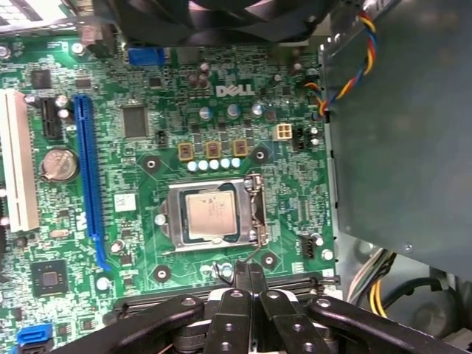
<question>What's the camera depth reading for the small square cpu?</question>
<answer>Roughly 19.7 cm from the viewpoint.</answer>
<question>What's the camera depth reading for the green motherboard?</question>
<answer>Roughly 19.7 cm from the viewpoint.</answer>
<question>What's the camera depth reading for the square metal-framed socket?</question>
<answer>Roughly 19.7 cm from the viewpoint.</answer>
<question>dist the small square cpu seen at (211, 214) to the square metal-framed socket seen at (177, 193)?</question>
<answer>2.7 cm or so.</answer>
